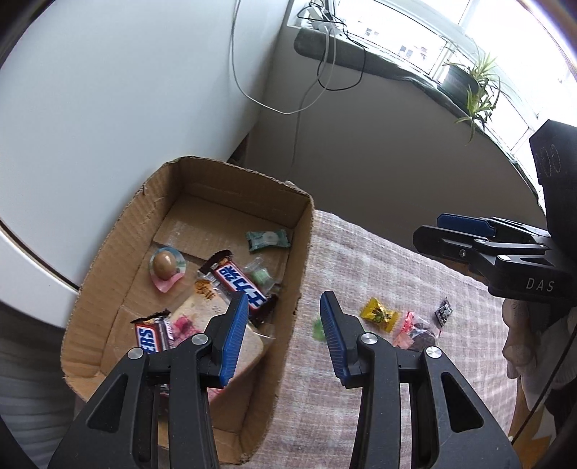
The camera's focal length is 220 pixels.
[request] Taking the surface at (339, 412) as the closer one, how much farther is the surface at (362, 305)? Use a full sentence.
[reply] From the viewpoint, the surface at (362, 305) is farther than the surface at (339, 412) by approximately 7.1 centimetres.
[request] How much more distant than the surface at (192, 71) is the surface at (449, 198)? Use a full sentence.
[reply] The additional distance from the camera to the surface at (449, 198), beyond the surface at (192, 71), is 42.6 centimetres.
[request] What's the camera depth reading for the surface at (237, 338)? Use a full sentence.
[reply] The distance from the camera to the surface at (237, 338) is 9.1 centimetres.
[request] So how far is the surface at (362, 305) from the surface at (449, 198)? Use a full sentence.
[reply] The distance from the surface at (362, 305) to the surface at (449, 198) is 65.7 centimetres.
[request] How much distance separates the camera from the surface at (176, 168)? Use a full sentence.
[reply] The z-distance from the camera to the surface at (176, 168) is 22.4 centimetres.
